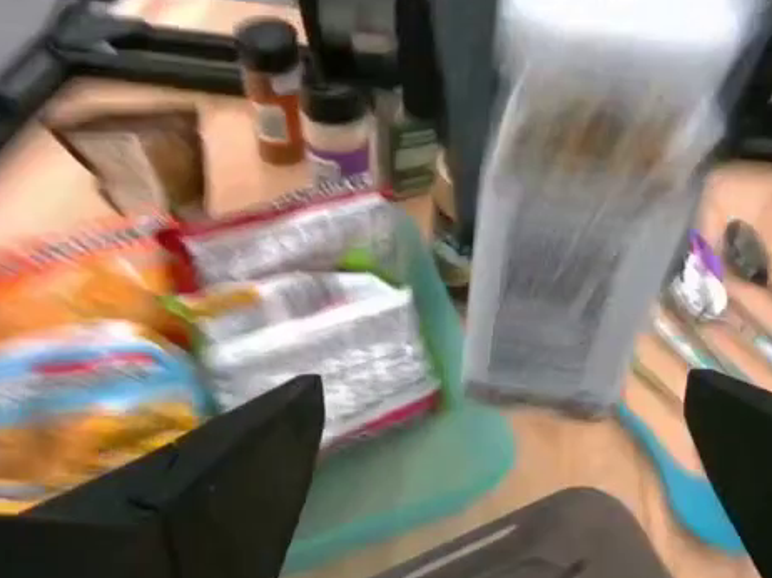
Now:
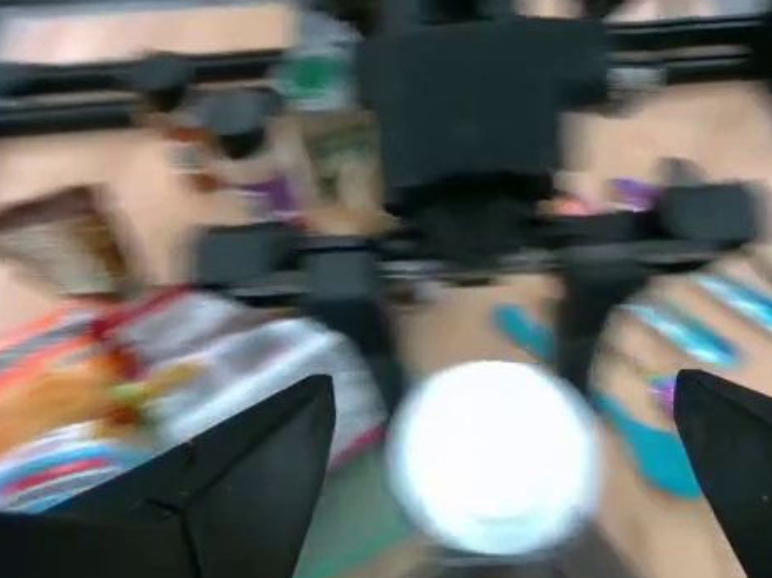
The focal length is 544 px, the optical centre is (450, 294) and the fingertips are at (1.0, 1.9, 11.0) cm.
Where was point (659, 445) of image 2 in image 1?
[696, 494]
